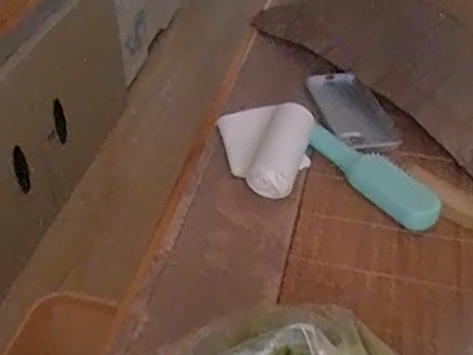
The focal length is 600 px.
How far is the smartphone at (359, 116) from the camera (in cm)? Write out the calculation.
Edges: (324, 74), (379, 150)
Actual size across the view ≈ 11.6 cm
Size in the image = sqrt((379 - 324)^2 + (150 - 74)^2) = 94 px
Distance = focal length * actual size / size in the image = 600 * 11.6 / 94 = 74.0 cm
